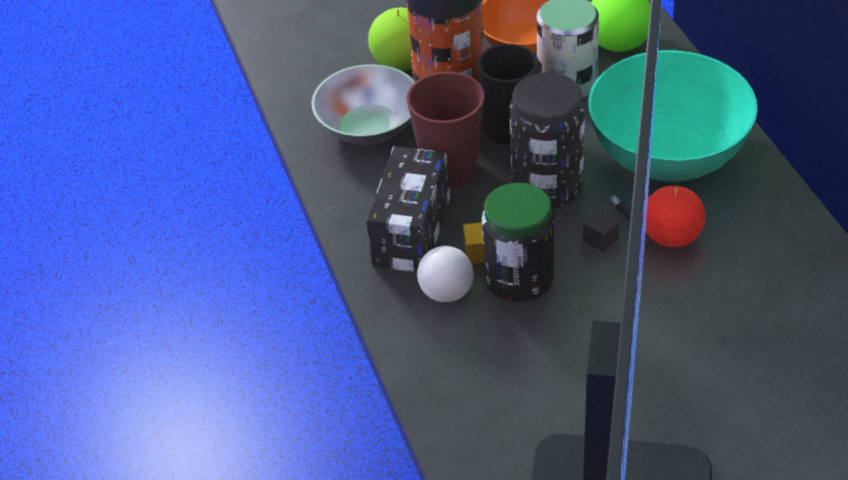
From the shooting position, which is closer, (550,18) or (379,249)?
(379,249)

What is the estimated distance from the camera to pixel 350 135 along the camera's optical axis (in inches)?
66.49

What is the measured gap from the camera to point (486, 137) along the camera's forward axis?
5.693 feet

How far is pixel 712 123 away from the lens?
1.704 m

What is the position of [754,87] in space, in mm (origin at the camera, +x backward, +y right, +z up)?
(-2167, 496, 229)

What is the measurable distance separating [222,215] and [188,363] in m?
0.349

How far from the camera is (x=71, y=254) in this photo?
262.1 cm

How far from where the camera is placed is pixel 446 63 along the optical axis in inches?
66.65

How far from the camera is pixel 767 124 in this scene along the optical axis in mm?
2161

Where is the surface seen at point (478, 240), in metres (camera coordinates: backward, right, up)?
(-1.575, 0.059, -0.001)

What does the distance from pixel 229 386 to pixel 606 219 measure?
3.253 ft

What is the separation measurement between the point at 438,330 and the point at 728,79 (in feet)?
1.538

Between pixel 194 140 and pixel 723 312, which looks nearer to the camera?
pixel 723 312

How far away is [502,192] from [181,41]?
1.682 metres

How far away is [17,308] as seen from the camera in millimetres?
2538

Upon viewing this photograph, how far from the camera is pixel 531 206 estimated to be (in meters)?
1.487

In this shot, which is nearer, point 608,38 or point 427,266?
point 427,266
